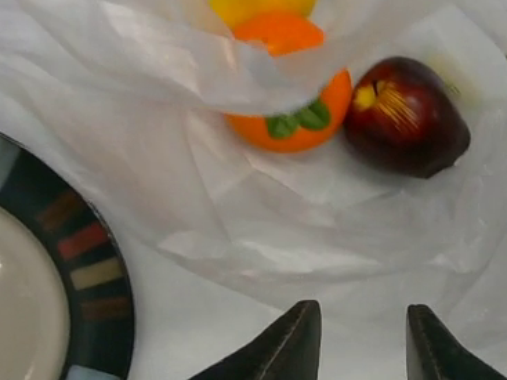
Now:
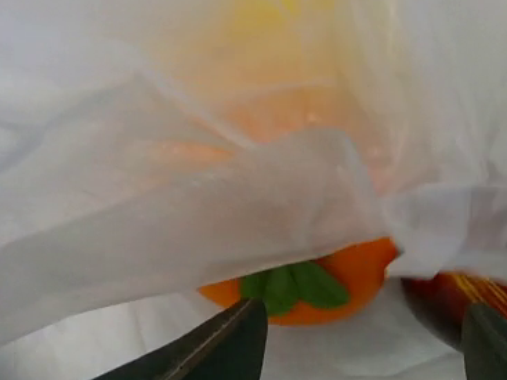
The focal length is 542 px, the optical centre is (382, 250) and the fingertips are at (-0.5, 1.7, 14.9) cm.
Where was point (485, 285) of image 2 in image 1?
[399, 106]
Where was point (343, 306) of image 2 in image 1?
[327, 127]
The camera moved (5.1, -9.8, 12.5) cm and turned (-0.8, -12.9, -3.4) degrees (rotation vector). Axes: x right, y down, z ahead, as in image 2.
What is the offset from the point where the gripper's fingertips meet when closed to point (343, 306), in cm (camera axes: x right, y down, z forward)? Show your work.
Same point in image 1: (327, 127)
Lens distortion: small
Corrected for the turn = (327, 127) rotated by (0.8, 12.9, 3.4) degrees = (457, 119)
Shift in y = 119 - 306 = -187 px
Pixels from centre = 119 - 250 = -131 px
Depth = (focal length · move down - pixels from centre · move ahead) / shift = (542 · (-9.8) - (-131) · 12.5) / (-187) = (-5311.6 - (-1637.5)) / (-187) = -3674.1 / (-187) = 19.6 cm
Right of the camera = (x - centre x) · depth / focal length = (343 - 382) · 19.6 / 542 = -1.4 cm
Down from the camera = (y - centre y) · depth / focal length = (306 - 250) · 19.6 / 542 = 2.0 cm
Offset = (right, down, depth) - fingertips = (-1.4, 2.0, 19.6) - (-0.5, 1.7, 14.9) = (-0.9, 0.3, 4.7) cm
If I closed now, would that point be between the fingertips? no
